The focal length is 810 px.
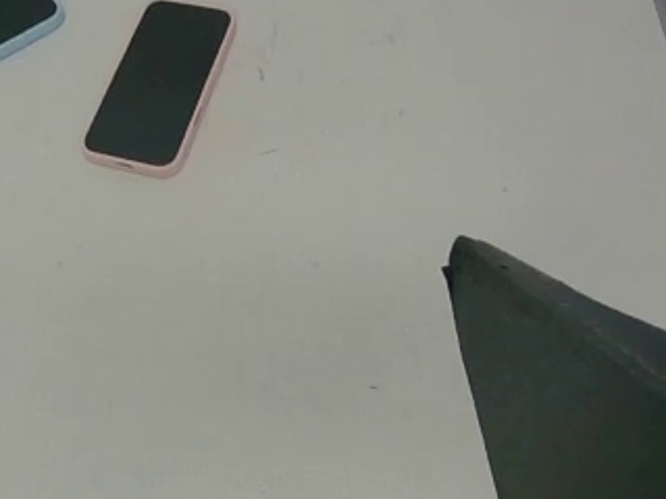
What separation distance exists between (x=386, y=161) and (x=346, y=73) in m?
0.08

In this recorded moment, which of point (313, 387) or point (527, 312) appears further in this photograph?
point (313, 387)

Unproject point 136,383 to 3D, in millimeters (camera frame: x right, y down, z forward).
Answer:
(-117, 79, 480)

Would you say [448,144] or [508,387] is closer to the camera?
[508,387]

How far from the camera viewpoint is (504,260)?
0.14 meters

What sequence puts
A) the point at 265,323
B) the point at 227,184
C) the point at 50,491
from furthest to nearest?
the point at 227,184 > the point at 265,323 > the point at 50,491

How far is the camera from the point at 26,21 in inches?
23.00

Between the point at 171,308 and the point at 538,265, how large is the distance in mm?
224

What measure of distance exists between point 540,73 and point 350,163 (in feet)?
0.49

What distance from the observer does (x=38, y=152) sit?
1.795 feet

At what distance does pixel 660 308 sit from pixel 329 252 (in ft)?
0.63

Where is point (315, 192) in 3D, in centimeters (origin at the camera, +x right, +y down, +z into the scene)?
(-1.2, -3.8, 53.5)

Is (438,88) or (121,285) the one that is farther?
(438,88)

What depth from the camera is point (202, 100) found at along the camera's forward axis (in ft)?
1.84

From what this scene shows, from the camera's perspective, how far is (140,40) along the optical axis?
0.58m

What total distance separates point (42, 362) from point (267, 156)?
19.7 centimetres

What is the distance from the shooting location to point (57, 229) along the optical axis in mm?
522

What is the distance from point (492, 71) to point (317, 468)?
29.6 centimetres

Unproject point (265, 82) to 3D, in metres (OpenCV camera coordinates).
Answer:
(-0.048, -0.120, 0.573)

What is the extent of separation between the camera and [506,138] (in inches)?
21.82

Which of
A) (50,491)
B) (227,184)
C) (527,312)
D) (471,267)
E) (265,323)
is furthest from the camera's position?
(227,184)

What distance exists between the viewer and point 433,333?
495 mm

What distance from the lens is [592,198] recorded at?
53.5 centimetres
